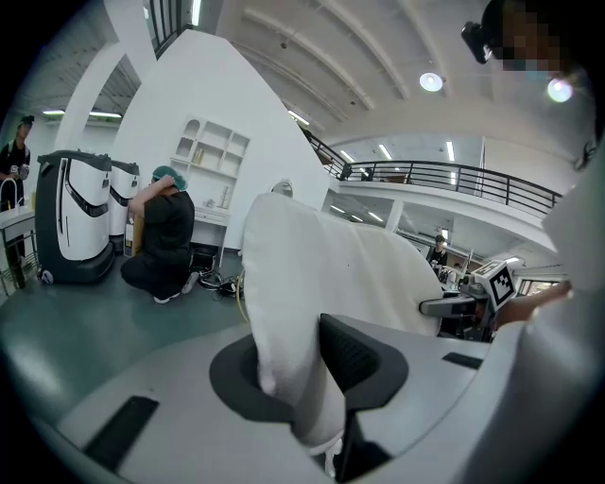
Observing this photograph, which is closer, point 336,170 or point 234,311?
point 234,311

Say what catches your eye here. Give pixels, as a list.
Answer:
- cushion (321,284)

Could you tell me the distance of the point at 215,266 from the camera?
1768 millimetres

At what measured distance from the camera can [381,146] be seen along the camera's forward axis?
16.843 feet

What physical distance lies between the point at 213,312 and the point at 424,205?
14.176 feet

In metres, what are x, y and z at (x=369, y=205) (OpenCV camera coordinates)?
(2.654, -1.615, 5.592)

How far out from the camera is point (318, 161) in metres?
2.675

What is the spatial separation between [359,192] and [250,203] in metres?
3.425

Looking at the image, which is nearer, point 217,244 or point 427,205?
point 217,244

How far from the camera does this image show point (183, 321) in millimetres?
804

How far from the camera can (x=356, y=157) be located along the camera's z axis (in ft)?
22.043

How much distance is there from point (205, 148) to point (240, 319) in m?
2.239

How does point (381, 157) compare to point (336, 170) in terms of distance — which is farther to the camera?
point (381, 157)

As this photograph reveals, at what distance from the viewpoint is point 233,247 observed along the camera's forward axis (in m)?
2.352

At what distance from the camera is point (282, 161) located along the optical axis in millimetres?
2281

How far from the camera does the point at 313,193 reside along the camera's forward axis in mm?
2871

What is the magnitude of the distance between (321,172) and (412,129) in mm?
3709

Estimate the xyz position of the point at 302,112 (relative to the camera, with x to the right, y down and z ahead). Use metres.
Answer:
(-0.125, -6.100, 5.204)
